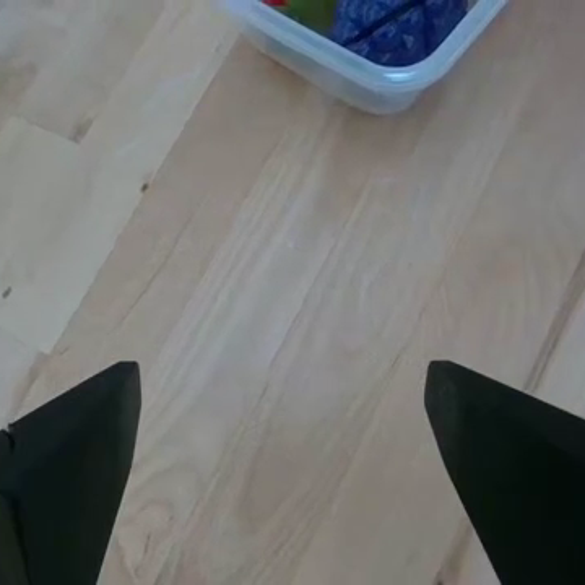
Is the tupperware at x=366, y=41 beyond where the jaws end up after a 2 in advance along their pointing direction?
yes
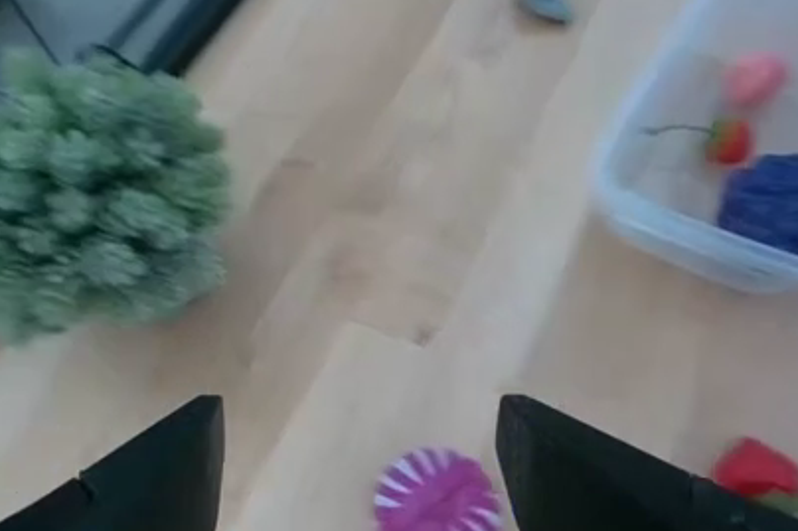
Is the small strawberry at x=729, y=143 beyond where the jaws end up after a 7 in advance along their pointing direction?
yes
